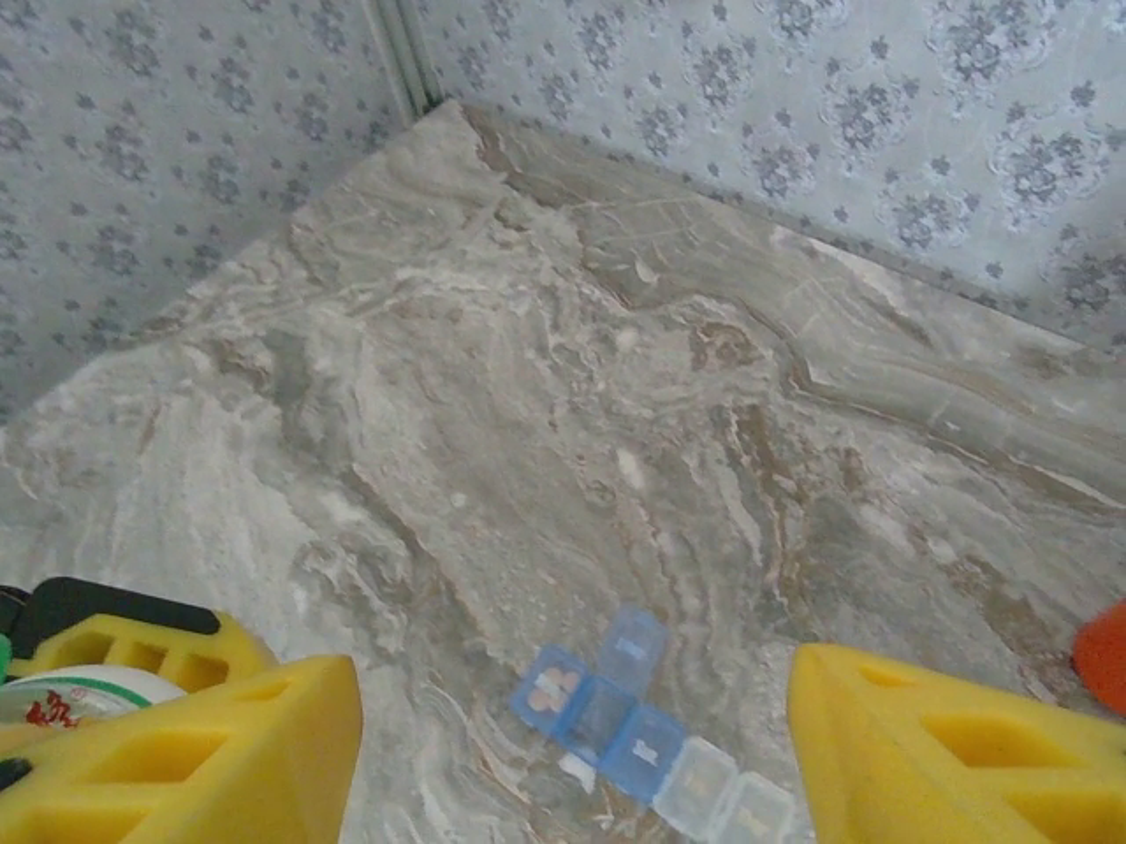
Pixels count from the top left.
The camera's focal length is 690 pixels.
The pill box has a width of 2.9 cm.
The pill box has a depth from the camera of 33.9 cm.
